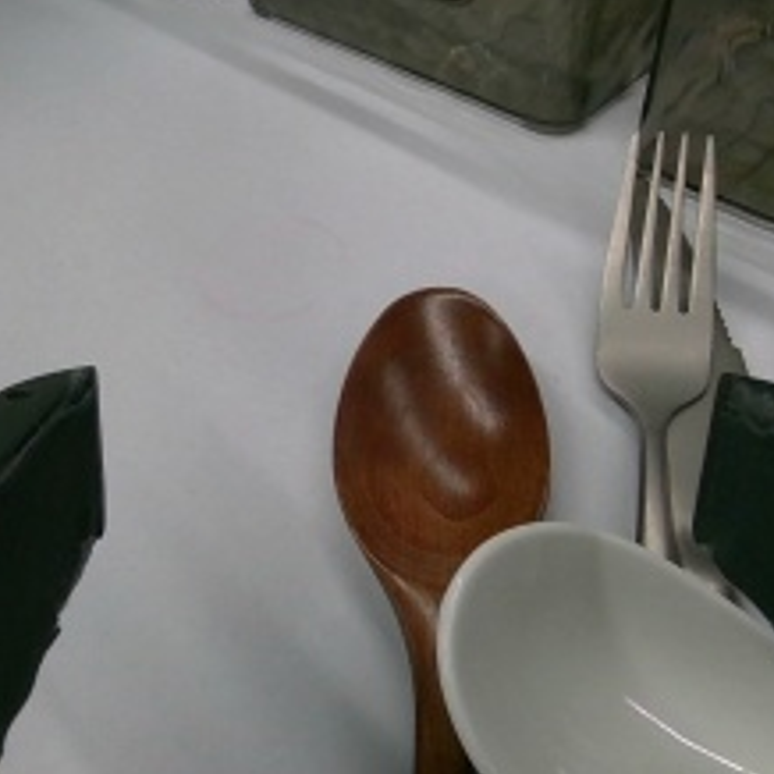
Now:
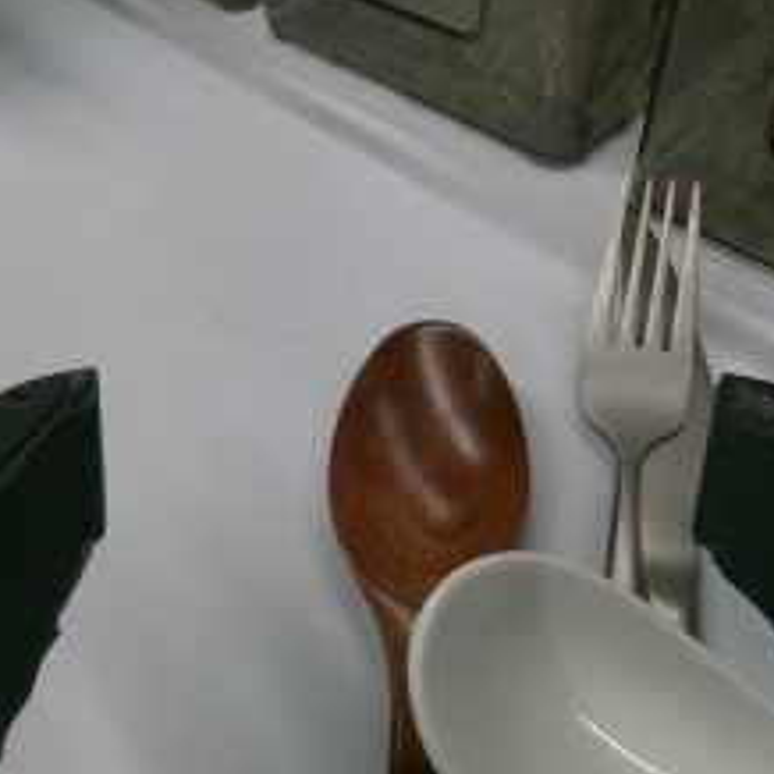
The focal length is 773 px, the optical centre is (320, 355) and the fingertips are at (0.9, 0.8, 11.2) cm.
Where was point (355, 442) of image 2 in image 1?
[360, 418]
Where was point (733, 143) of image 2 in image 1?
[743, 98]
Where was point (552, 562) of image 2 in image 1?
[583, 532]
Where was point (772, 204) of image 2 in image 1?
out of view
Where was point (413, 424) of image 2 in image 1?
[422, 396]
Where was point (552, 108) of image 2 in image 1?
[549, 73]
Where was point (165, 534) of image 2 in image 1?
[159, 523]
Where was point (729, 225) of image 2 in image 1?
[739, 186]
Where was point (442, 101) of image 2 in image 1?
[433, 71]
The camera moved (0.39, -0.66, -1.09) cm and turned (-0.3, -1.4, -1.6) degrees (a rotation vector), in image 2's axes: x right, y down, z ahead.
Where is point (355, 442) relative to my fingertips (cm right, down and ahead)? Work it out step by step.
Same point in image 1: (360, 418)
Lens distortion: small
Corrected for the turn = (360, 418) rotated by (0.3, 1.4, 1.6) degrees = (377, 415)
Shift in y = 415 - 442 = -27 px
Pixels from centre = 415 - 355 = 60 px
Depth = (focal length × move down - pixels from centre × move ahead) / shift = (773 × (-0.66) - 60 × (-1.09)) / (-27) = (-510.18 - (-65.4)) / (-27) = -444.78 / (-27) = 16.5 cm
Right of the camera = (x - centre x) × depth / focal length = (355 - 320) × 16.5 / 773 = 0.7 cm
Down from the camera = (y - centre y) × depth / focal length = (442 - 355) × 16.5 / 773 = 1.9 cm
From the fingertips = (right, down, depth) - fingertips = (0.7, 1.9, 16.5) - (0.9, 0.8, 11.2) = (-0.2, 1.1, 5.3) cm
Between the fingers? no
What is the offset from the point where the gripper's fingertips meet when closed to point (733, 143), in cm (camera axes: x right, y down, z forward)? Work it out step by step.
Same point in image 1: (743, 98)
Lens distortion: small
Corrected for the turn = (743, 98) rotated by (0.3, 1.4, 1.6) degrees = (776, 102)
Shift in x = 776 - 733 = 43 px
Pixels from centre = 776 - 320 = 456 px
Depth = (focal length × move right - pixels from centre × move ahead) / shift = (773 × 0.39 - 456 × (-1.09)) / 43 = (301.47 - (-497.04)) / 43 = 798.51 / 43 = 18.6 cm
Right of the camera = (x - centre x) × depth / focal length = (733 - 320) × 18.6 / 773 = 9.9 cm
Down from the camera = (y - centre y) × depth / focal length = (143 - 355) × 18.6 / 773 = -5.1 cm
From the fingertips = (right, down, depth) - fingertips = (9.9, -5.1, 18.6) - (0.9, 0.8, 11.2) = (9.0, -5.9, 7.4) cm
Between the fingers? no
